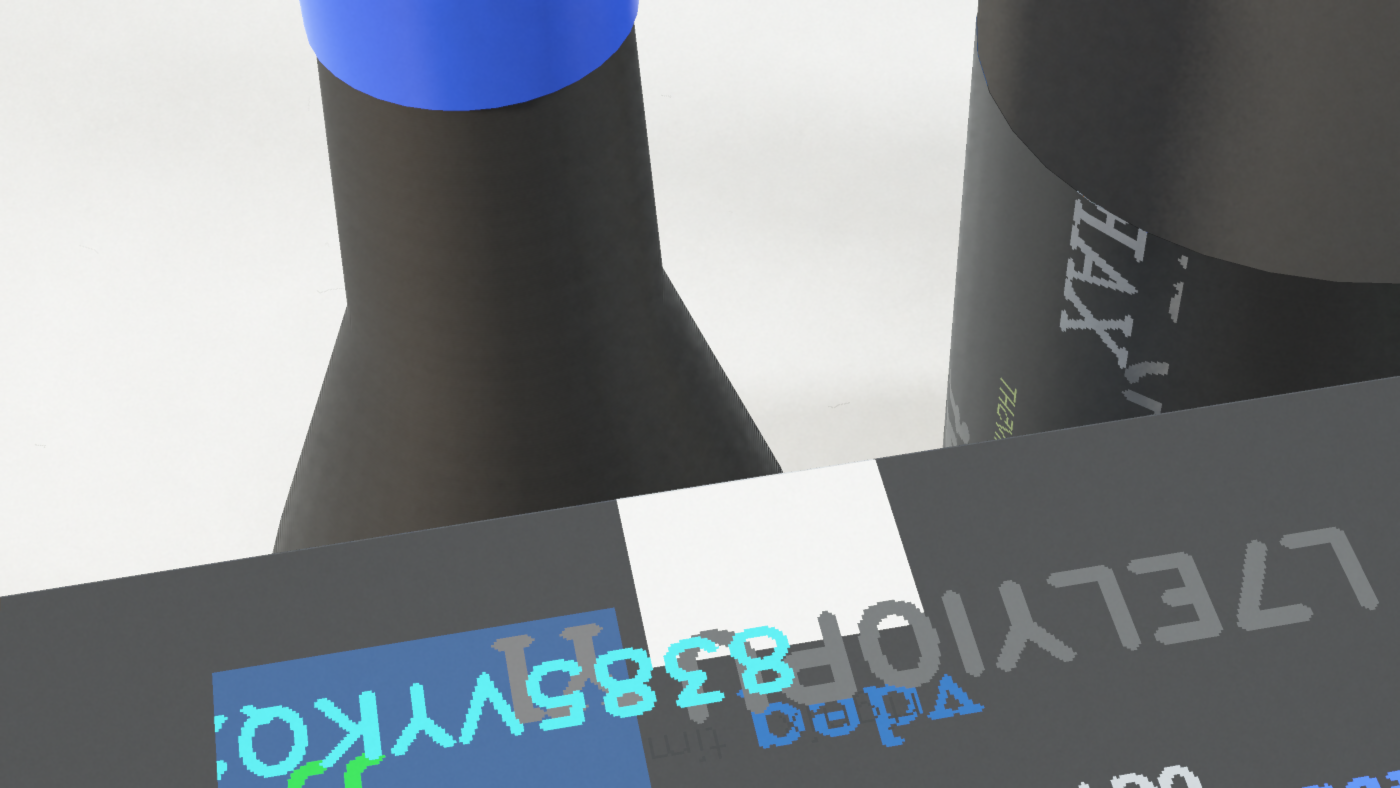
1. Is the spot at 240,674 at less than 100 millimetres from the camera?
A: Yes
B: No
B
2. I'd like to know the distance between the spot at 1219,420 and the spot at 150,134.
A: 854 millimetres
B: 1834 millimetres
C: 397 millimetres
D: 185 millimetres
C
3. Give the depth of the spot at 150,134 relative to the camera.
A: 782 millimetres
B: 354 millimetres
C: 526 millimetres
C
4. Compared with the spot at 423,326, is the spot at 722,672 farther from the camera?
A: No
B: Yes
A
